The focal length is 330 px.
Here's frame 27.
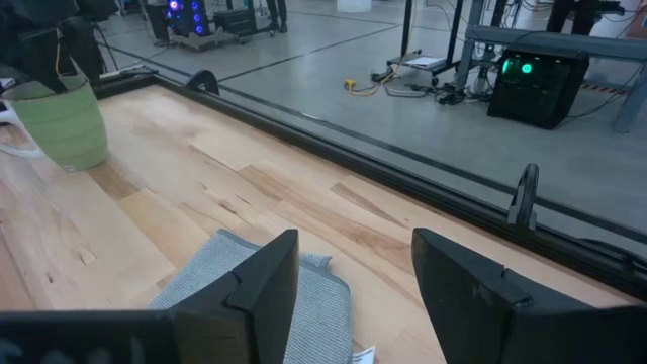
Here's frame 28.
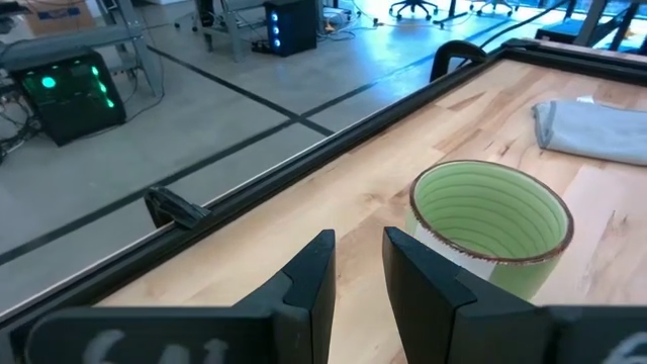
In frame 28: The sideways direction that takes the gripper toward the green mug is right.
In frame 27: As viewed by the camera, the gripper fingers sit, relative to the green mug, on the right.
